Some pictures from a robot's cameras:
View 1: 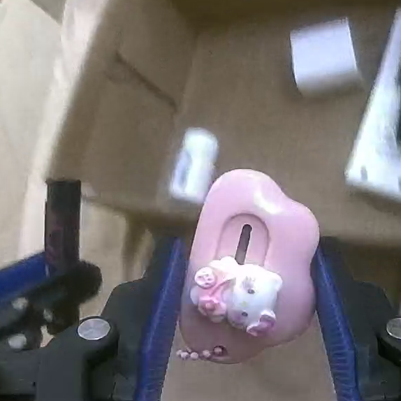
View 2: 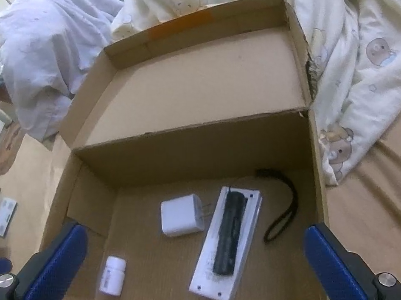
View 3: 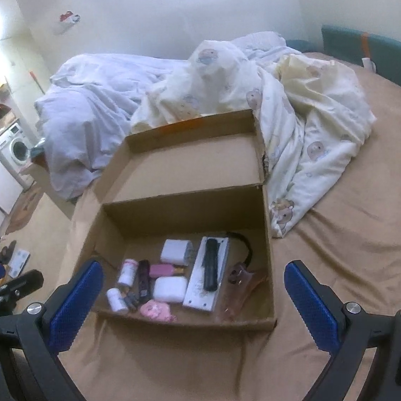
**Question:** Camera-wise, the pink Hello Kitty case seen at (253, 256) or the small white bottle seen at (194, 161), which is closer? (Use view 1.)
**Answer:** the pink Hello Kitty case

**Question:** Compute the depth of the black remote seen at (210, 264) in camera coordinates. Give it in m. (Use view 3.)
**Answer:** 0.306 meters

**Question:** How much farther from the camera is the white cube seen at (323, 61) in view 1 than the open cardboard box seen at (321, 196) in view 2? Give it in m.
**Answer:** 0.109 meters

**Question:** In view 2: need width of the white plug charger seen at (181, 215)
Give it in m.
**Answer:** 0.049 meters

